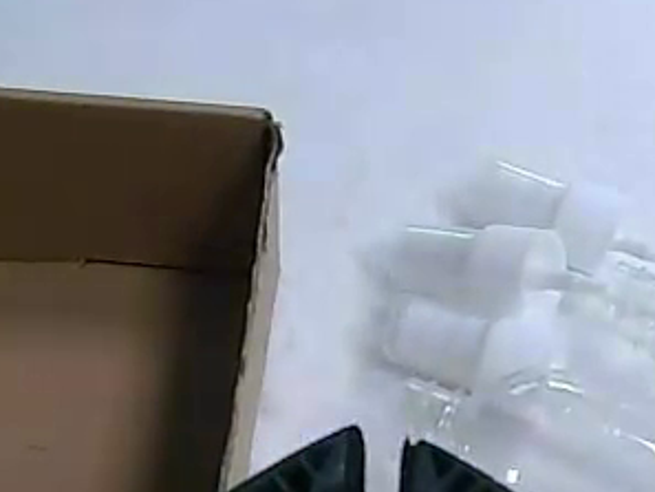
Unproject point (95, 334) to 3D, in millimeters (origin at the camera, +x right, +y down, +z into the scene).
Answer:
(-57, 22, 251)

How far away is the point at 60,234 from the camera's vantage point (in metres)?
0.260

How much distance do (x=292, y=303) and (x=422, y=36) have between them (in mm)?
128

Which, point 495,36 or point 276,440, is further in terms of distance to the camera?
point 495,36

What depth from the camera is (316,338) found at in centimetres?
25.2

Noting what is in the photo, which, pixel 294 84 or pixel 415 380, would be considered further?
pixel 294 84

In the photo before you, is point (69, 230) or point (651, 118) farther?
point (651, 118)

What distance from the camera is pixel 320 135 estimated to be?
12.10 inches

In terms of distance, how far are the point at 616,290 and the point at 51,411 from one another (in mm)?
142

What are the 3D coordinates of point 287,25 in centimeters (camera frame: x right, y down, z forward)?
(-1.3, -7.4, 34.7)

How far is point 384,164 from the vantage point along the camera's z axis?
29.8 centimetres

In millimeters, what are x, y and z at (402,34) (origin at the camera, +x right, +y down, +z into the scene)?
(26, -72, 345)

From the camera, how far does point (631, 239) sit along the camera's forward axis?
27.6 centimetres

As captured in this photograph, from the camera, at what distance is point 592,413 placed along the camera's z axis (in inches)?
9.10

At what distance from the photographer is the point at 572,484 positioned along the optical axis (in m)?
0.221

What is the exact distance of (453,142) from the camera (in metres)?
0.306

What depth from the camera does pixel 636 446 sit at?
227 millimetres

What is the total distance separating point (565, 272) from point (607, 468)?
0.051m

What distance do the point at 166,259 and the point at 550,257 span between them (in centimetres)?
9.8

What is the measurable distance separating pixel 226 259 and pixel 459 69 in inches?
4.65
